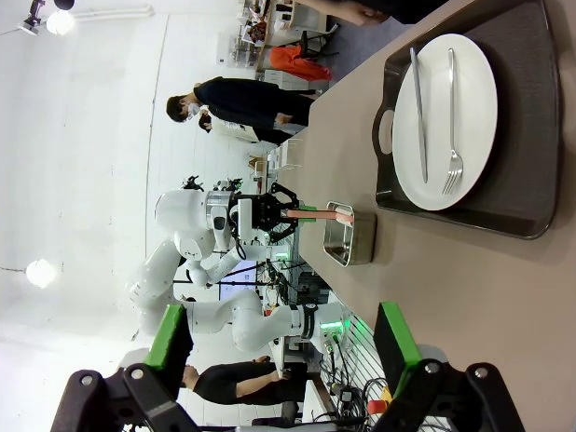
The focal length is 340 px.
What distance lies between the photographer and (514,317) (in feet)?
0.996

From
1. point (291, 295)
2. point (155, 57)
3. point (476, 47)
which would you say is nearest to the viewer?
point (476, 47)

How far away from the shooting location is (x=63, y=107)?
147.26 inches

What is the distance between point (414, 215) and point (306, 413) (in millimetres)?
1331

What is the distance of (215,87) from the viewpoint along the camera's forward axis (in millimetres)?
2373

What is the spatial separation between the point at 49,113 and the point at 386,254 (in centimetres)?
486.1

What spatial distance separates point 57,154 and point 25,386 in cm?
299.2

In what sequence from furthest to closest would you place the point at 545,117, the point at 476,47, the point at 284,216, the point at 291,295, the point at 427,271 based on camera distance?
the point at 291,295
the point at 284,216
the point at 427,271
the point at 476,47
the point at 545,117

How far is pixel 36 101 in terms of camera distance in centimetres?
360.1

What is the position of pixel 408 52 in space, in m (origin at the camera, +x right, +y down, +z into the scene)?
(0.208, -0.284, 0.512)

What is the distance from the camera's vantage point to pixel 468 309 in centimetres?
38.3

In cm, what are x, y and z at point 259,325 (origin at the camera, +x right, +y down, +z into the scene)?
(-9.5, 36.4, 108.3)

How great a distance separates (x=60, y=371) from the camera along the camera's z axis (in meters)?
2.964

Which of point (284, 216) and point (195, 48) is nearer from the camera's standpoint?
point (284, 216)

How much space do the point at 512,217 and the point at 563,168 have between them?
0.279ft

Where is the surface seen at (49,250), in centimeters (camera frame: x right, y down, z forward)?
(-331.7, 46.8, 387.5)

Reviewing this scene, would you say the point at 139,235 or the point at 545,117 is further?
the point at 139,235

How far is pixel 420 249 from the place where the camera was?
51.1cm

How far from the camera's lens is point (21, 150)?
11.841ft

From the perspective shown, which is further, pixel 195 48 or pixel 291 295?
pixel 195 48

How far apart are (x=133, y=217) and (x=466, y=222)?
4.401m

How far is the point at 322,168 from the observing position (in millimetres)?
1088

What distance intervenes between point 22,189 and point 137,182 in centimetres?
177.4
